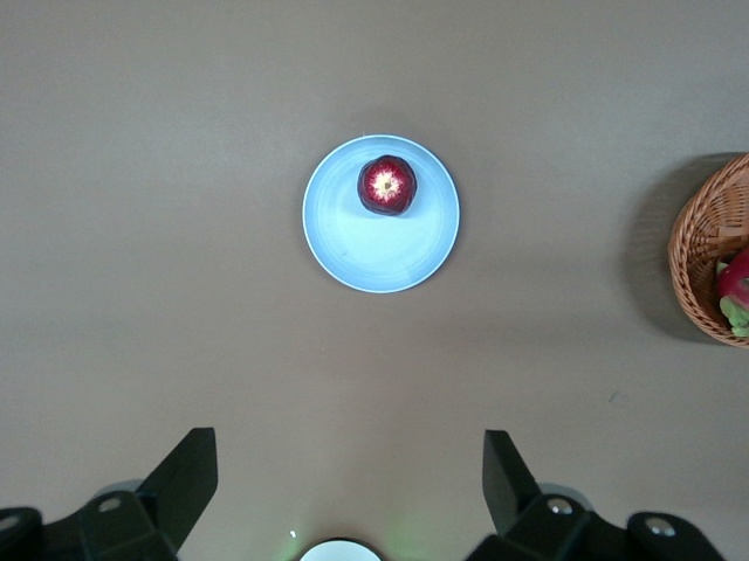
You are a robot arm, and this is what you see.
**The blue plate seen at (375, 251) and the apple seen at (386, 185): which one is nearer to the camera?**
Looking at the blue plate seen at (375, 251) and the apple seen at (386, 185), the camera sits closer to the apple.

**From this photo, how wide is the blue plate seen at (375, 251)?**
The estimated width of the blue plate seen at (375, 251) is 20.1 cm.

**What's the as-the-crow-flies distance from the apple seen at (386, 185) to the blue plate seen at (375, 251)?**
The apple seen at (386, 185) and the blue plate seen at (375, 251) are 11.8 cm apart.

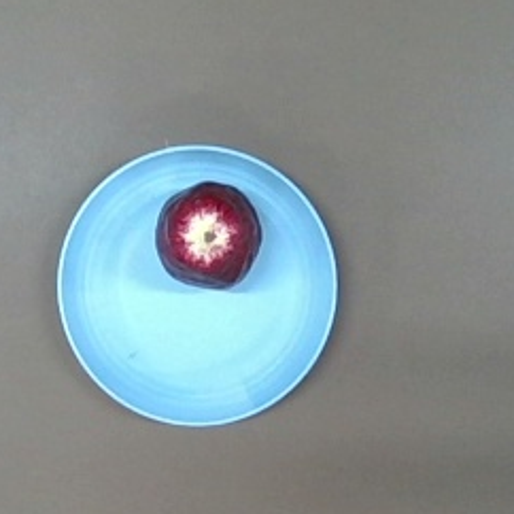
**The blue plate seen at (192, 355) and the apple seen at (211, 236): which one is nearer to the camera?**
Looking at the blue plate seen at (192, 355) and the apple seen at (211, 236), the camera sits closer to the apple.

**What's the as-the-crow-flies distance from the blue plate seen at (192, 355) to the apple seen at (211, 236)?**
The blue plate seen at (192, 355) and the apple seen at (211, 236) are 11.9 cm apart.

